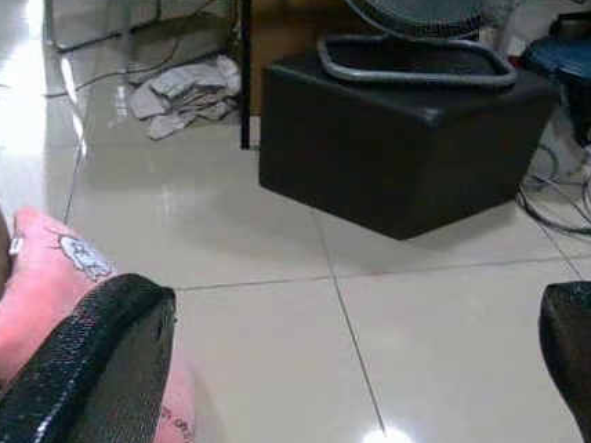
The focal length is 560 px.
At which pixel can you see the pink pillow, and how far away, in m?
[29,294], 0.615 m

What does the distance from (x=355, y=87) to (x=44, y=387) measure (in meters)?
1.043

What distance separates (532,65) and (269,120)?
615 millimetres

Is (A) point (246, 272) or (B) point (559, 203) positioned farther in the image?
(B) point (559, 203)

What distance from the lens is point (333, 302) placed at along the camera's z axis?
40.63 inches

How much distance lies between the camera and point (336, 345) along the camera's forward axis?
95.8cm

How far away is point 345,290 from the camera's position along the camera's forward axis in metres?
1.058

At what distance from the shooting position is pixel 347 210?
1206mm

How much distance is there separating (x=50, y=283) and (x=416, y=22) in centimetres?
77.7

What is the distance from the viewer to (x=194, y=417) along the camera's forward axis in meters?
0.819

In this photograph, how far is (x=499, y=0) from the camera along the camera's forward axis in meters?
1.027

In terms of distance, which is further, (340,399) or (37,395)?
(340,399)

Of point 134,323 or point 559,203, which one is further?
point 559,203

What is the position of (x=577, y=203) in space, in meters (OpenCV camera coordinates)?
(0.678, -0.042, 1.323)

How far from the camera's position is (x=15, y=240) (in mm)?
687

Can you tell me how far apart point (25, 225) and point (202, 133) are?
31.44 inches

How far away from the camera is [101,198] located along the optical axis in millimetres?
1235

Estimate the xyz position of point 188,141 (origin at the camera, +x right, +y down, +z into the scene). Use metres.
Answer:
(-0.267, -0.198, 1.426)
